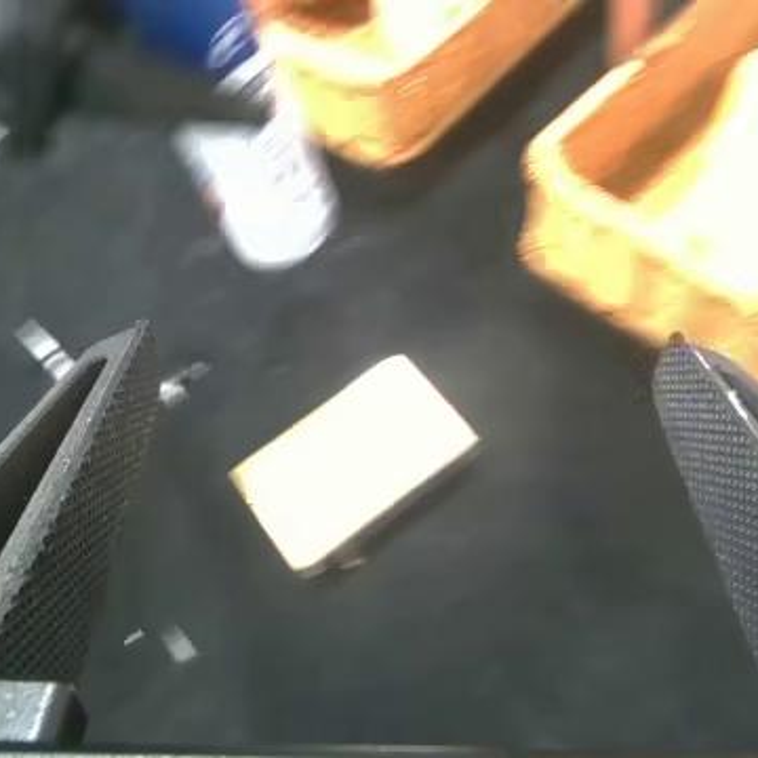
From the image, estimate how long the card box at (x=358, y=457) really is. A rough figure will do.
4 in

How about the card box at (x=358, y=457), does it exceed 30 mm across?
yes

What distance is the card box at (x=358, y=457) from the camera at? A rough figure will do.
13 in

